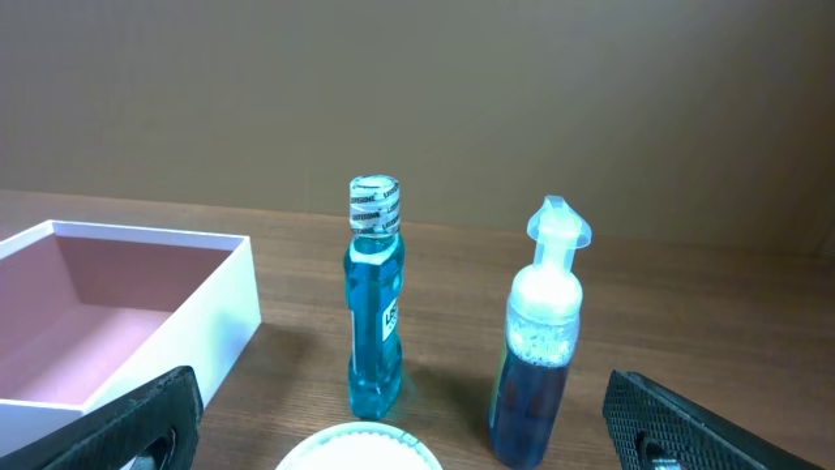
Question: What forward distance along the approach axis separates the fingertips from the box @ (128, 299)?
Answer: About 27.2 cm.

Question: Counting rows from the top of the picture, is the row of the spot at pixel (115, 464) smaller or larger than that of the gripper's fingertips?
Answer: Larger.

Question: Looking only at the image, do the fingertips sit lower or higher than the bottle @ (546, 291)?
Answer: Lower.

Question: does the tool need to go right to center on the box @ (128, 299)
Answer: No.

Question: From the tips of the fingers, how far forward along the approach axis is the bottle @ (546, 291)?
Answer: About 13.8 cm.

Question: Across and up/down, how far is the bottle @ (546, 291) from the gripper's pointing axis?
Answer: Right 7.6 cm; down 6.2 cm.

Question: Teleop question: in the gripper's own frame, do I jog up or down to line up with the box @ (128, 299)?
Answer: Down.

